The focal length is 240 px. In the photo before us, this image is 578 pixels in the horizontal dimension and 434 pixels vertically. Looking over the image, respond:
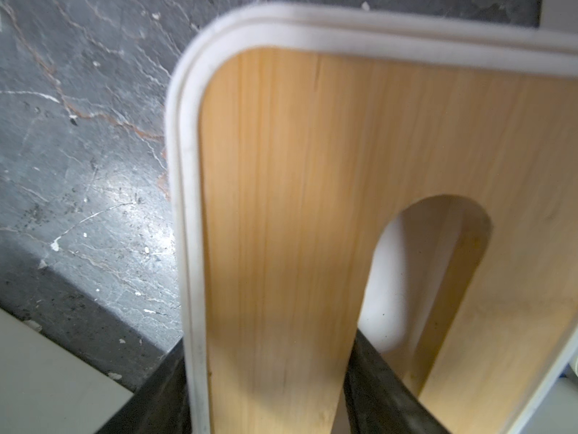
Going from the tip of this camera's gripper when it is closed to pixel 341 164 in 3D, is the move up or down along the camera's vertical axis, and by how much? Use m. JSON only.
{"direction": "up", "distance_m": 0.058}

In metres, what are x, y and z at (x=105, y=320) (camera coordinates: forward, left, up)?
(0.121, 0.096, -0.050)

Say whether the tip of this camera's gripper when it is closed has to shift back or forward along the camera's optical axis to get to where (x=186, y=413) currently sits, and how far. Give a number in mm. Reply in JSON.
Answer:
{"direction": "back", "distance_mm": 20}

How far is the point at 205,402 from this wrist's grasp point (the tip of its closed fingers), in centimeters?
3.0

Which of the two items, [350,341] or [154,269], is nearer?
[350,341]

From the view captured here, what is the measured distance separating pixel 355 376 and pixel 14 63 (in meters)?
0.156

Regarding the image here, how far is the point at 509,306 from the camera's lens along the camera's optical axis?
0.275 ft

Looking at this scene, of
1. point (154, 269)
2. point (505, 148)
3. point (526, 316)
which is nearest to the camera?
point (505, 148)

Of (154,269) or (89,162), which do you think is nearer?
(89,162)

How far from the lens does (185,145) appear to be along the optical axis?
0.160 feet

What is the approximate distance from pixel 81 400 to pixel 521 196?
0.196m

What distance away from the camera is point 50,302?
0.368 feet

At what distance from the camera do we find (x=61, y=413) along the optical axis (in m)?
0.110

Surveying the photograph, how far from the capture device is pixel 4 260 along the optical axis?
101 millimetres

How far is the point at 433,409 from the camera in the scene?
0.332 ft

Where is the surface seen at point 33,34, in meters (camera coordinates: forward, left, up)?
(0.076, 0.090, 0.060)

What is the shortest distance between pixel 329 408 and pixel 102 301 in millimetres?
114

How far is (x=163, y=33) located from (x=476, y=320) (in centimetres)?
14.1

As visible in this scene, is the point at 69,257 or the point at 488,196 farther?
the point at 69,257

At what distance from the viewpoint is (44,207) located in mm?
96

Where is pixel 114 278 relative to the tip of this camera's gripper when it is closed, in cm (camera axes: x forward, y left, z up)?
(1.6, 7.8, 1.9)

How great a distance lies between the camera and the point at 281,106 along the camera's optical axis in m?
0.050

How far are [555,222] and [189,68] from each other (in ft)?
0.334

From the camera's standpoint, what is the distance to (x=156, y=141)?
95 millimetres

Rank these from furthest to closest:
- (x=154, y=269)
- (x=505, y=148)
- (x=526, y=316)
(x=154, y=269), (x=526, y=316), (x=505, y=148)

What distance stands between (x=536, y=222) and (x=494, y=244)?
0.48 inches

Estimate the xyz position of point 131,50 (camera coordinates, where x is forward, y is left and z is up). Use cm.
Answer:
(8.2, 5.8, 5.7)
